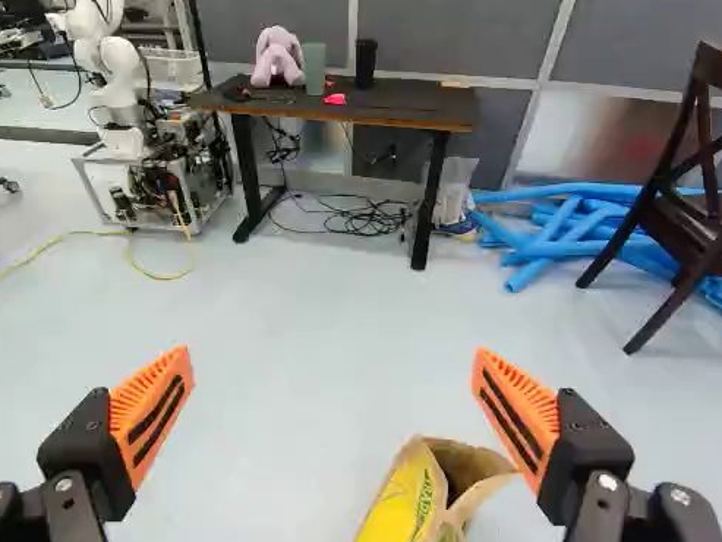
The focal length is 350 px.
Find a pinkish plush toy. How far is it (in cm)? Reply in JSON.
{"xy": [280, 59], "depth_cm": 147.2}
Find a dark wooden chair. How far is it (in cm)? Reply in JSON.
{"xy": [716, 198], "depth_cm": 94.5}
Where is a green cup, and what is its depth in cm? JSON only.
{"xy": [312, 71], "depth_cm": 134.0}
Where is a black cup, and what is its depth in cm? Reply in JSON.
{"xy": [365, 62], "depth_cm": 141.1}
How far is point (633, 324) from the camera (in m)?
1.32
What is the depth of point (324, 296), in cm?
143.3
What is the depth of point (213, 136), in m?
1.74
